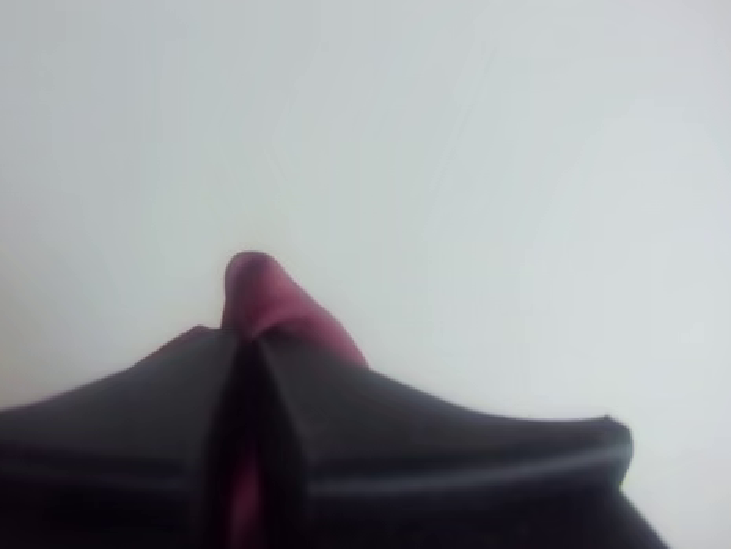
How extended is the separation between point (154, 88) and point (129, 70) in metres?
0.037

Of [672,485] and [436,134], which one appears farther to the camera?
[672,485]

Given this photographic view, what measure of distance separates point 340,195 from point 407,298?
0.128 m

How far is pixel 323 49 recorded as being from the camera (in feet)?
1.670

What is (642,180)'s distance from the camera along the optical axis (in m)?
0.549

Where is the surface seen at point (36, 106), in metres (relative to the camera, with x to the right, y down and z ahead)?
(-0.367, -0.186, 0.506)

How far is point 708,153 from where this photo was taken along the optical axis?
54.5cm

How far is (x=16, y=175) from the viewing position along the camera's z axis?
1.715 feet

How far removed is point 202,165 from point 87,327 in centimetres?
23.6

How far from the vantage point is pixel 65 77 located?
501 mm

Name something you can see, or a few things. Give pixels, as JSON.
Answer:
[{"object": "shirt", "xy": [268, 296]}]

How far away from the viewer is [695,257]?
1.871 feet

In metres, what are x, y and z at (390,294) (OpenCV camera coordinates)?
(0.026, 0.021, 0.565)

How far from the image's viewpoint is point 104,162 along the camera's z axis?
52.4 cm

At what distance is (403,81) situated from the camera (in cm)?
51.9

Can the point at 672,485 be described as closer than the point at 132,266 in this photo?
No

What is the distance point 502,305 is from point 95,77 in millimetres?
507
